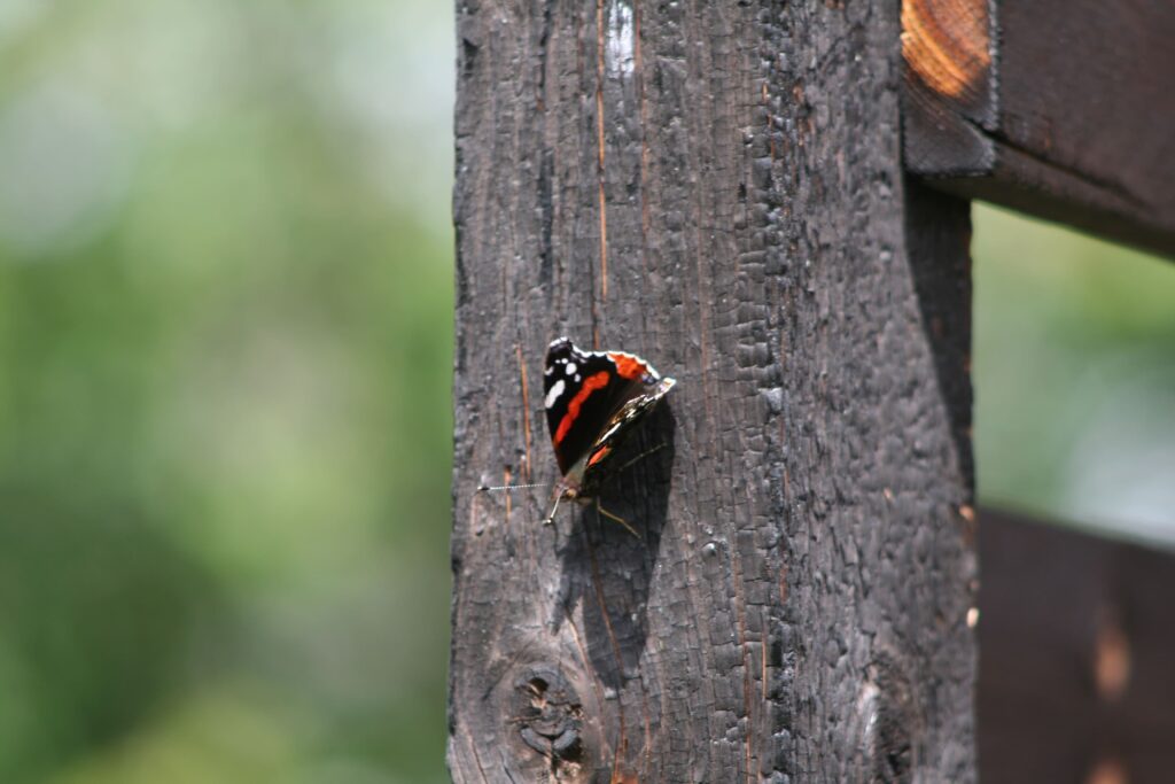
What's the distance to the red admiral butterfly located at 592,410 from the camera position? Round it.
Around 0.37 meters.
